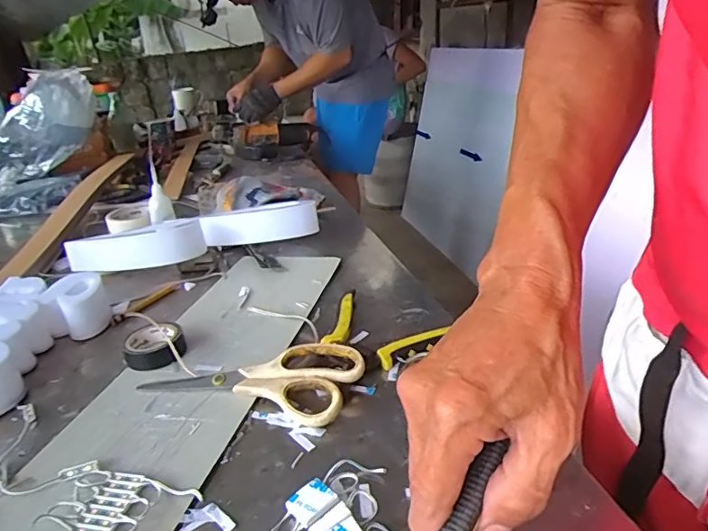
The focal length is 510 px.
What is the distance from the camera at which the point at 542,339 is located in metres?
0.25

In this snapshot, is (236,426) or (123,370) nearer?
(236,426)

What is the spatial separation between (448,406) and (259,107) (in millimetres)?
1694

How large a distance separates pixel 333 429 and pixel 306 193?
0.54 m

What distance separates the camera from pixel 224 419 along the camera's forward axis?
1.273 ft

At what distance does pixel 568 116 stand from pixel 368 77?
164.0 cm

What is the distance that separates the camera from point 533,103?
33.9 centimetres

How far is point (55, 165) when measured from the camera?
119.3cm

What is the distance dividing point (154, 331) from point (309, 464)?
0.745 ft

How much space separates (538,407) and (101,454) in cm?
29.9

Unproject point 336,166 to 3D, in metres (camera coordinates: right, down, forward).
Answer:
(-0.067, -0.358, 1.851)

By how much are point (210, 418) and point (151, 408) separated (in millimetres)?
56

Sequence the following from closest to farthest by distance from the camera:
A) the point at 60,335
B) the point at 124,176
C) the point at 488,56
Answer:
the point at 60,335 < the point at 124,176 < the point at 488,56

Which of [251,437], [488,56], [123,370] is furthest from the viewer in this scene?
[488,56]

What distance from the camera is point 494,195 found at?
89.73 inches

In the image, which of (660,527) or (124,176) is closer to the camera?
(660,527)

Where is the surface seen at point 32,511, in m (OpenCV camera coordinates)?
(-0.207, 0.159, 0.316)

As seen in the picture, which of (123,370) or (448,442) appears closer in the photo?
(448,442)

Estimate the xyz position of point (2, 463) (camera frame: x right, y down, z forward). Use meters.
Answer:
(-0.252, 0.142, 0.350)

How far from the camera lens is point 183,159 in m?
1.22

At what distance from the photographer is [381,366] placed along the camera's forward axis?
1.446ft

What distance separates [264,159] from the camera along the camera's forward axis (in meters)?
1.24

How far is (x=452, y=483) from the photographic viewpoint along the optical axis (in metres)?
0.24
